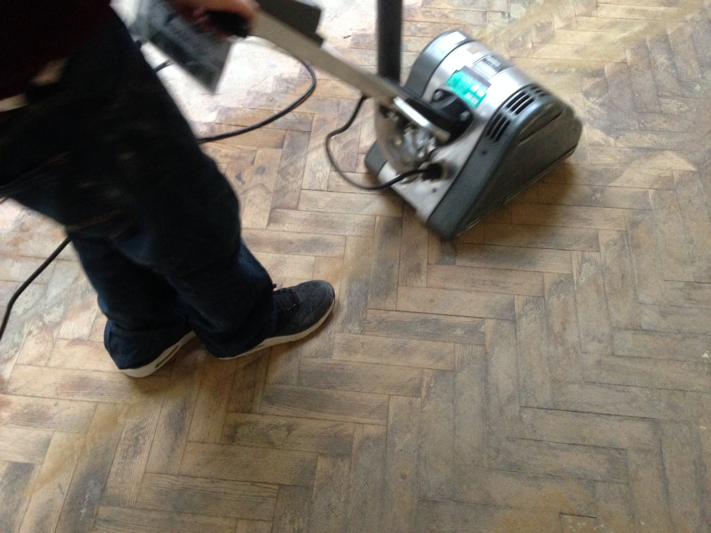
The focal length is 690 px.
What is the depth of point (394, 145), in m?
1.516
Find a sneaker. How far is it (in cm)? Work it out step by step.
Position in the image: (299, 313)
Opposite edges: (220, 357), (330, 285)
Span in the image = sqrt((330 - 220)^2 + (357 - 285)^2) = 131 px
Actual span: about 28.2 cm
Distance from the camera = focal length * actual span / span in the image = 690 * 28.2 / 131 = 148.5 cm
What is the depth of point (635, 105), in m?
1.766
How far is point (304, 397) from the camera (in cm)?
144.3
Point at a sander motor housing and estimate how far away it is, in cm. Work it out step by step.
Position in the image: (489, 139)
Opposite edges: (434, 229), (515, 69)
Span in the image = sqrt((515 - 434)^2 + (229 - 69)^2) = 179 px
Actual span: about 37.7 cm
Distance from the camera = focal length * actual span / span in the image = 690 * 37.7 / 179 = 145.3 cm
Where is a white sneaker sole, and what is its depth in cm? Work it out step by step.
Position in the image: (286, 337)
Opposite edges: (222, 359), (335, 303)
Span in the image = sqrt((335 - 222)^2 + (359 - 303)^2) = 126 px
Actual span: about 27.0 cm
Distance from the camera = focal length * actual span / span in the image = 690 * 27.0 / 126 = 147.9 cm
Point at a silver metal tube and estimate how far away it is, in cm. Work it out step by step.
Position in the image: (326, 59)
Opposite edges: (254, 21), (406, 98)
Span in the image = sqrt((406 - 254)^2 + (98 - 21)^2) = 170 px
Actual span: about 28.2 cm
Distance from the camera = focal length * actual span / span in the image = 690 * 28.2 / 170 = 114.5 cm
